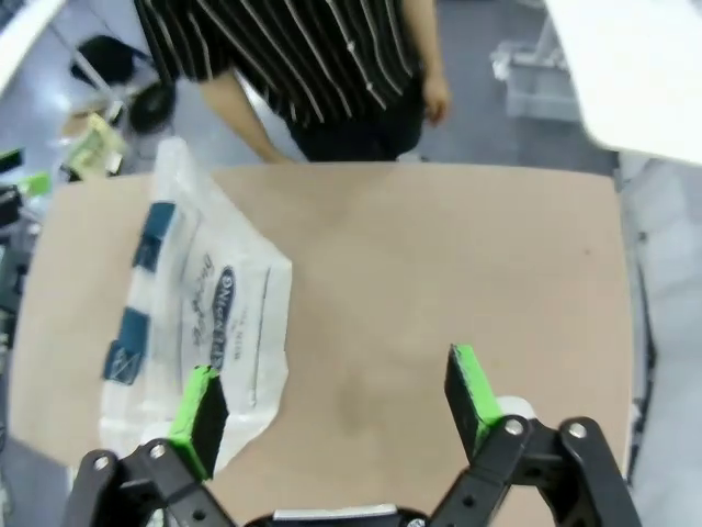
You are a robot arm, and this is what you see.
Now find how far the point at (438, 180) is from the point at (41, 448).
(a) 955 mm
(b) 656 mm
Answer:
a
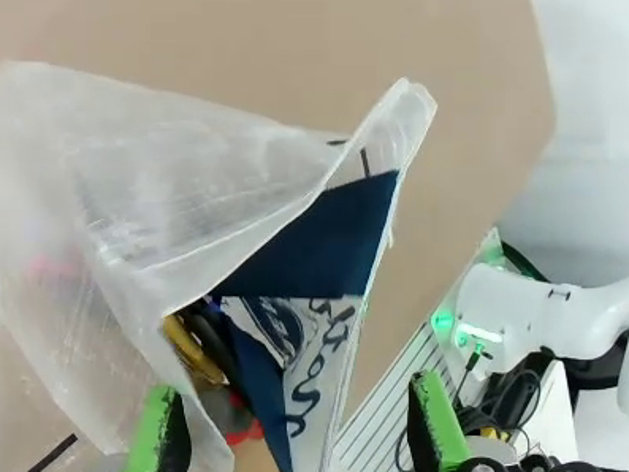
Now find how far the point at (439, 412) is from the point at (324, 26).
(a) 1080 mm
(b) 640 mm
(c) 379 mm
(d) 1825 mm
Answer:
c
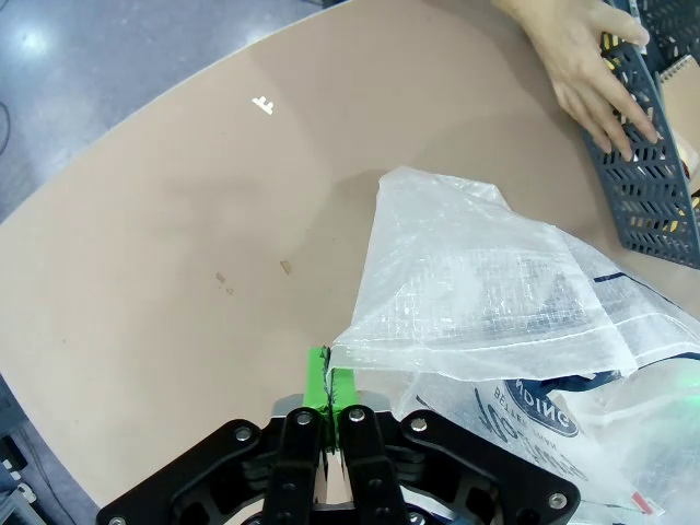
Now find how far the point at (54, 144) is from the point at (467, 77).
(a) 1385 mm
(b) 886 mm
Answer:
a
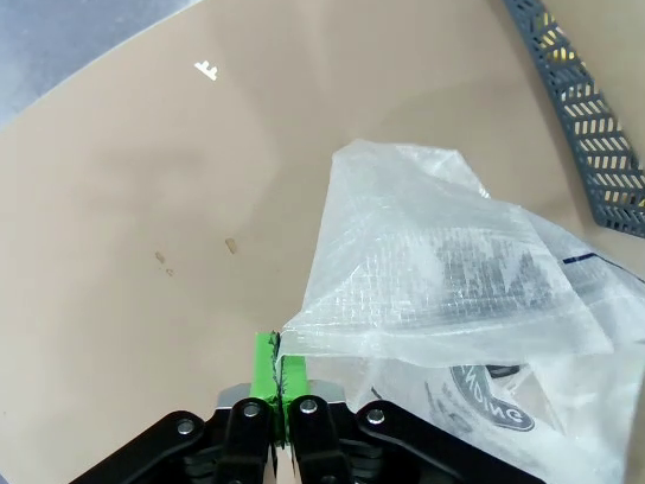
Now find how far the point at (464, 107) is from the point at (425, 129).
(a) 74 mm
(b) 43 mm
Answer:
b
